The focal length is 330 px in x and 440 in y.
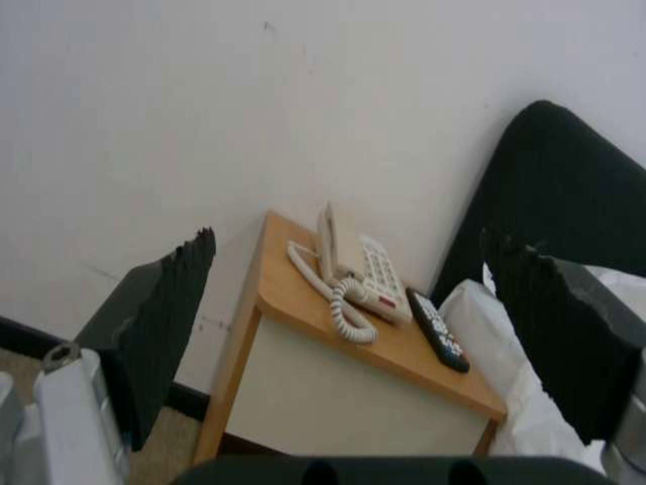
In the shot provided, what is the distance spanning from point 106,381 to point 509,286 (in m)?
0.115

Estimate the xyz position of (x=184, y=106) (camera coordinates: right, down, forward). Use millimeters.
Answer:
(-276, -201, 649)

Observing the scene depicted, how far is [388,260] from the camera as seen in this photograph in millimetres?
645

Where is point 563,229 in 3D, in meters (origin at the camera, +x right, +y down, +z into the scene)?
(0.542, -0.021, 0.746)

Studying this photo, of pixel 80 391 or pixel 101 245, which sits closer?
pixel 80 391

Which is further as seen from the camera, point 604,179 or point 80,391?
point 604,179

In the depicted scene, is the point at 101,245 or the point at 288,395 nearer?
the point at 288,395

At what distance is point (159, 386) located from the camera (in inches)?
3.39

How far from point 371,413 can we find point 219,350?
1.467 feet

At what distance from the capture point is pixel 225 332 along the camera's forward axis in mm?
787

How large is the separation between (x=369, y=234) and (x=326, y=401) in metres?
0.366

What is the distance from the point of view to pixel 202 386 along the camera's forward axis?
0.814 meters

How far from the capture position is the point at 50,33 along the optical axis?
23.24 inches

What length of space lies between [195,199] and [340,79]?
355 millimetres

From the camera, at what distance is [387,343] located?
48.5cm

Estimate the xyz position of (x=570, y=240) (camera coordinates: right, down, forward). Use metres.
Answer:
(0.559, -0.003, 0.749)

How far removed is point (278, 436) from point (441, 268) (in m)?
0.515

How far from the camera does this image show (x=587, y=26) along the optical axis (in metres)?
0.705

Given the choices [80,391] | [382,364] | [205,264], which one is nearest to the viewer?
[80,391]

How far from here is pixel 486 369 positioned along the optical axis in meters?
0.584

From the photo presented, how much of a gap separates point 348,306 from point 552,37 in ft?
2.107

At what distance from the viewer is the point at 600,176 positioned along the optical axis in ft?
2.351

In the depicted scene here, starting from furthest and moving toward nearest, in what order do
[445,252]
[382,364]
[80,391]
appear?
[445,252], [382,364], [80,391]
